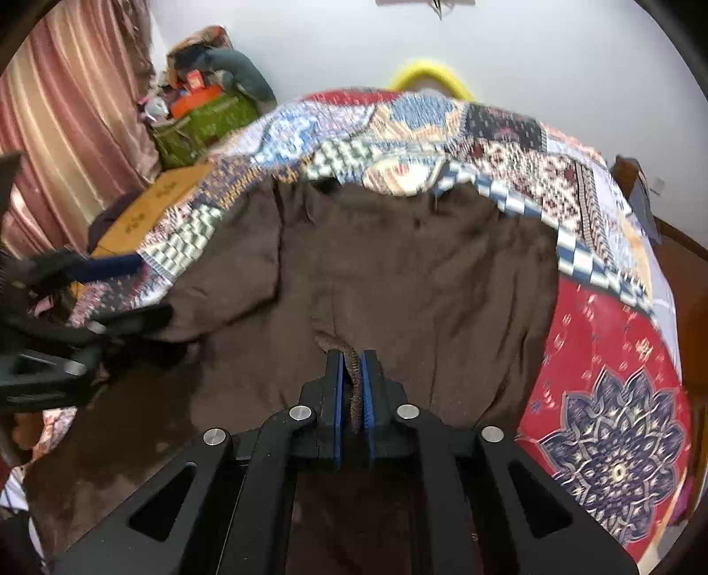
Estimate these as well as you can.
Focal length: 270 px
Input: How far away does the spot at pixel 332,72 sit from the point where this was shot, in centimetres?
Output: 101.7 cm
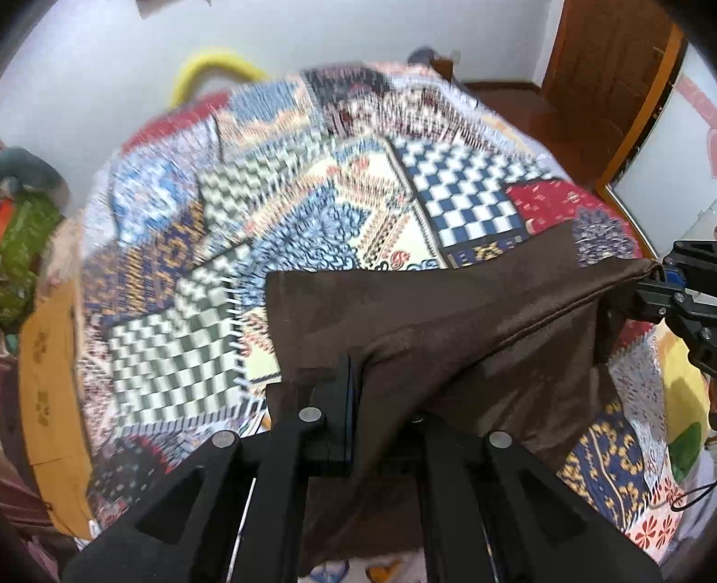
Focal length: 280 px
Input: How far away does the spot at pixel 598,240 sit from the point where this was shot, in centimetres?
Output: 21.2 cm
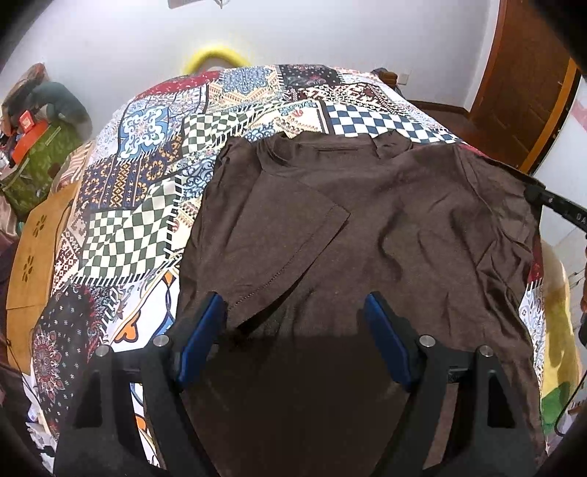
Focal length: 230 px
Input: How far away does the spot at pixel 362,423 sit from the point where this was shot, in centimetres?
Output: 9.6 cm
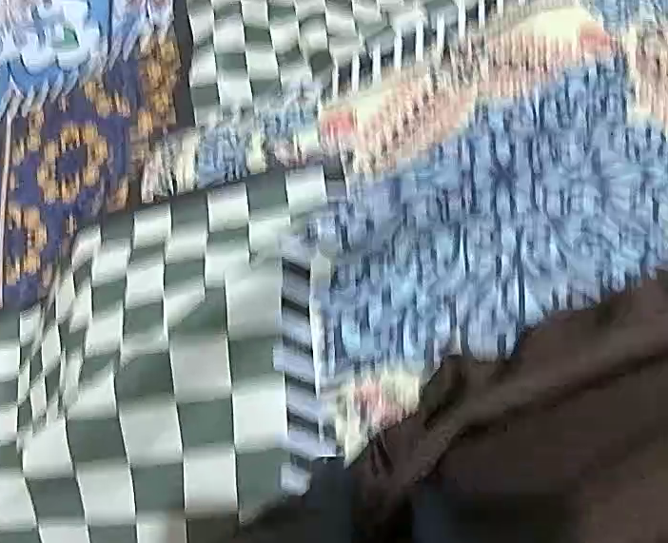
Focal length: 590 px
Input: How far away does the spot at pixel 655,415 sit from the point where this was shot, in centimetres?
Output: 12.1 cm
